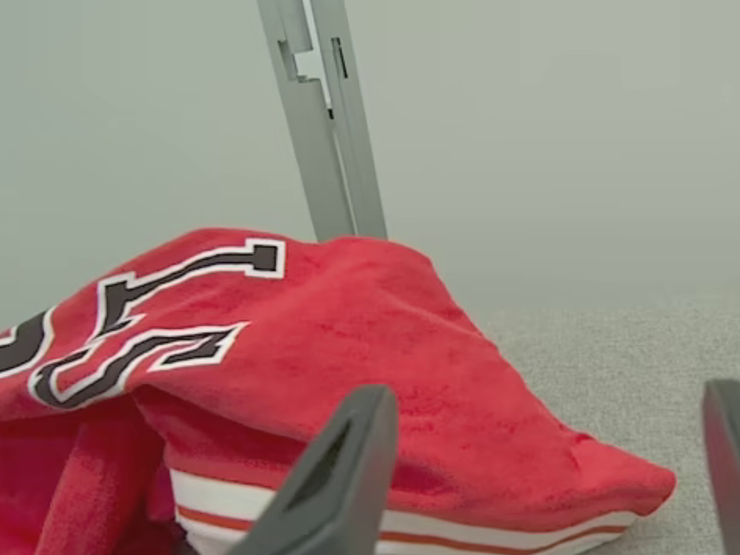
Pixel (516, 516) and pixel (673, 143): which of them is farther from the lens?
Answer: pixel (673, 143)
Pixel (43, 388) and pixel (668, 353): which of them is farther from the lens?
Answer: pixel (668, 353)
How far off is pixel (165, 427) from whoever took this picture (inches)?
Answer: about 9.4 inches
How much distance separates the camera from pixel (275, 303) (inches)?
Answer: about 9.3 inches
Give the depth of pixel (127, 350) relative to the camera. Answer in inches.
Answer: about 9.3 inches
